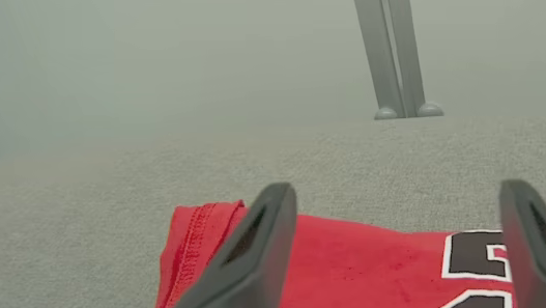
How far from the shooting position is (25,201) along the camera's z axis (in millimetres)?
531

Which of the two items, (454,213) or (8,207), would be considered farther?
(8,207)

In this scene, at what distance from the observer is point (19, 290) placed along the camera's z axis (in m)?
0.388

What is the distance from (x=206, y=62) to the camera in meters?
0.900

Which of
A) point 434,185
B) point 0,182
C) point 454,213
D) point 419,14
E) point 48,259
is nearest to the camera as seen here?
point 454,213

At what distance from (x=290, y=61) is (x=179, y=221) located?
1.933ft

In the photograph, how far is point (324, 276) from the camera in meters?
0.230

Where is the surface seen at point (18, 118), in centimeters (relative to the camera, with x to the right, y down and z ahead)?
(-51.5, -7.3, 117.5)

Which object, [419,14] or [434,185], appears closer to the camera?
[434,185]

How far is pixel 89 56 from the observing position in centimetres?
100.0

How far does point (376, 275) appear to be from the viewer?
220 millimetres

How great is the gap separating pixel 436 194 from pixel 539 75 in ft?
1.491

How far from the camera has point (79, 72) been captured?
3.382 ft

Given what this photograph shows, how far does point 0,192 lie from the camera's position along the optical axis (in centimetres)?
57.7

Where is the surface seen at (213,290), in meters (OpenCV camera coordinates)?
(-0.009, 0.021, 0.082)

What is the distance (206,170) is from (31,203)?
6.85 inches

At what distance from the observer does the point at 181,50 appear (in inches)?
35.68

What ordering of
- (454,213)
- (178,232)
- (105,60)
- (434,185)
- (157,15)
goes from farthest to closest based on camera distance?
(105,60) > (157,15) > (434,185) > (454,213) > (178,232)

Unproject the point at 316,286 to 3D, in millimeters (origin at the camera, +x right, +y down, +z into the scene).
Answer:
(20, 59, 227)

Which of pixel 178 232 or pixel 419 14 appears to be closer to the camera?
pixel 178 232

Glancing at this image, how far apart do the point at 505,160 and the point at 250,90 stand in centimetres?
59.6

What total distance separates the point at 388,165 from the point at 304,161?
7.7cm

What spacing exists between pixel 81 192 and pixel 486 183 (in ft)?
1.183
